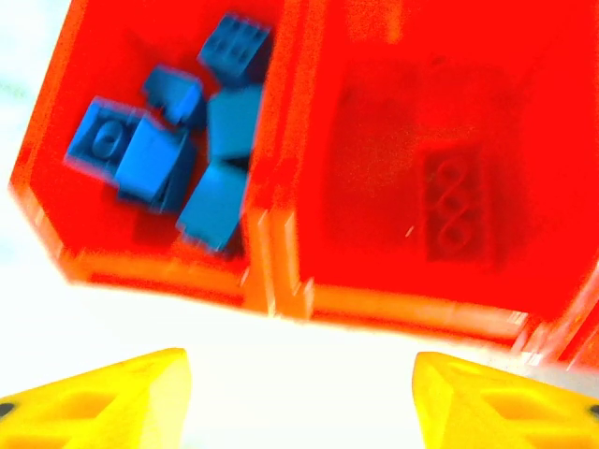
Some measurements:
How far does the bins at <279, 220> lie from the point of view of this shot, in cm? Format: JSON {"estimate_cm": 13.8}
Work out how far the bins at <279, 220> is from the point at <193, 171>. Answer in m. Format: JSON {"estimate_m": 0.111}
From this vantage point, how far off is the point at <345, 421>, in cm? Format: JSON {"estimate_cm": 18.8}
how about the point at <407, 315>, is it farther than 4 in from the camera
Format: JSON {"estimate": true}
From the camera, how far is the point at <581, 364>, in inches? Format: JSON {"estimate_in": 5.8}
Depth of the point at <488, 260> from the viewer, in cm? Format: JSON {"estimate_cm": 17.8}
